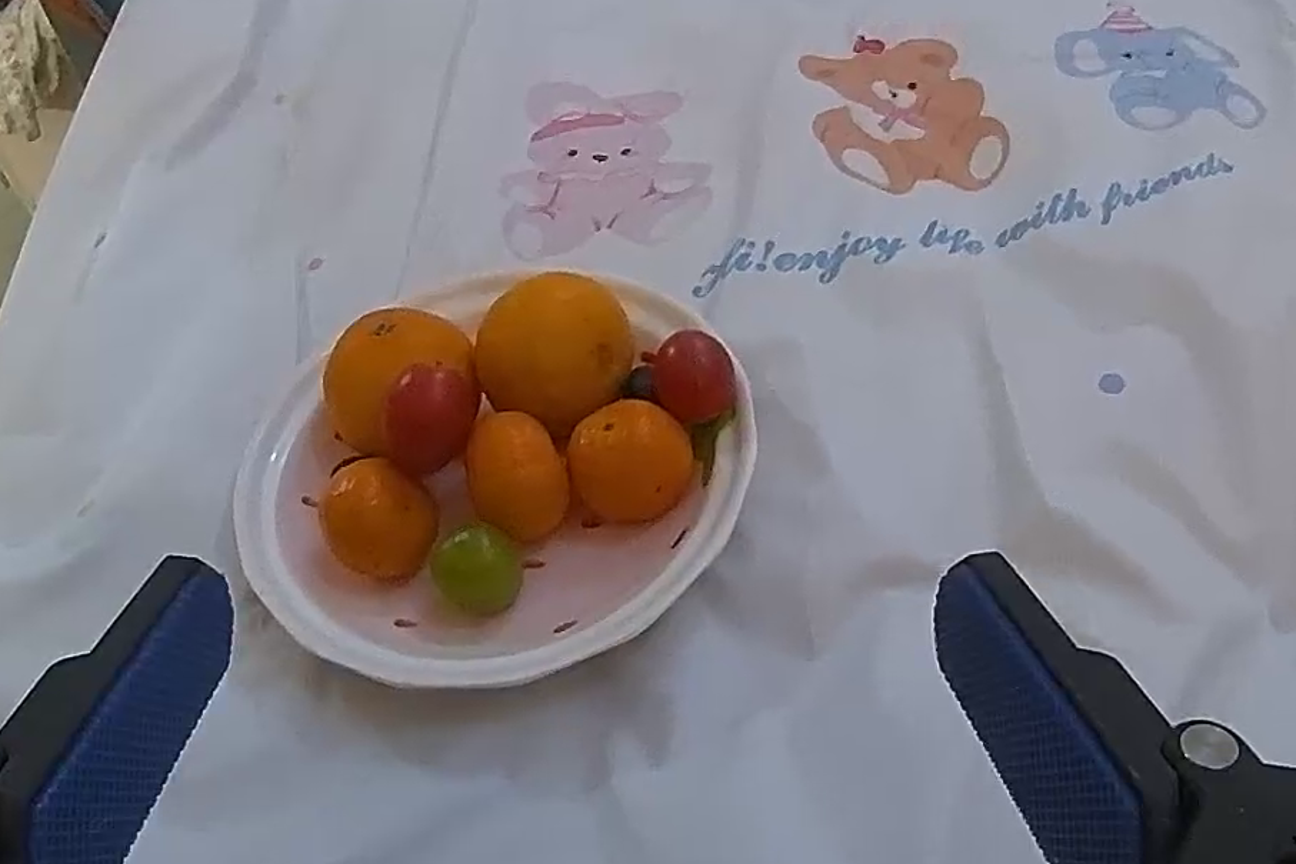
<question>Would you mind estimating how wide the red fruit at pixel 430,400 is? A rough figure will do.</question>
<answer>Around 3 cm</answer>
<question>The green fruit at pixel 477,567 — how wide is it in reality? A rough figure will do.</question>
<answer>Around 3 cm</answer>
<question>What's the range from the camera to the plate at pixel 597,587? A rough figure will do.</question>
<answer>Around 29 cm</answer>
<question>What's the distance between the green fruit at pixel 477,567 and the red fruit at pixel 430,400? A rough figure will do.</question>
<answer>Around 6 cm</answer>
